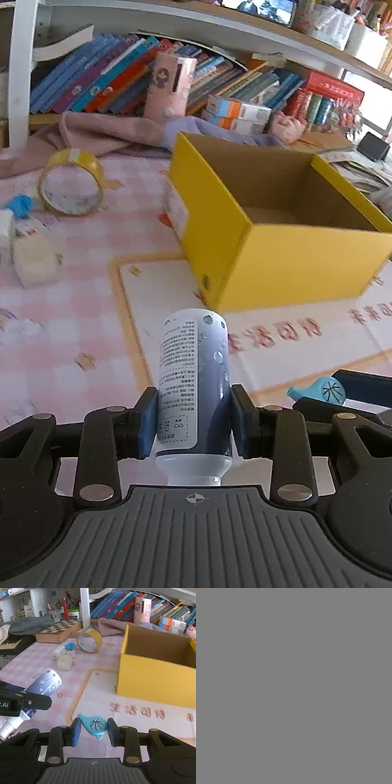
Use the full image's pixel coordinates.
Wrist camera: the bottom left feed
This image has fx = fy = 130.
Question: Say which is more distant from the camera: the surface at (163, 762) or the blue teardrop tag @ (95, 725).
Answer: That's the blue teardrop tag @ (95, 725).

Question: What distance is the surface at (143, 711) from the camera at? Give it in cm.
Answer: It's 30.0 cm away.

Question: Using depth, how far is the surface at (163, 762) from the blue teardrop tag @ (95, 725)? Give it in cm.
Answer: It's about 10.1 cm.

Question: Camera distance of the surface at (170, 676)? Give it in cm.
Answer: The depth is 25.7 cm.

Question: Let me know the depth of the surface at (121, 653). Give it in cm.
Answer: Its depth is about 26.1 cm.

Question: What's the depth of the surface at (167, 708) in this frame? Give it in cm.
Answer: I'd estimate 30.5 cm.

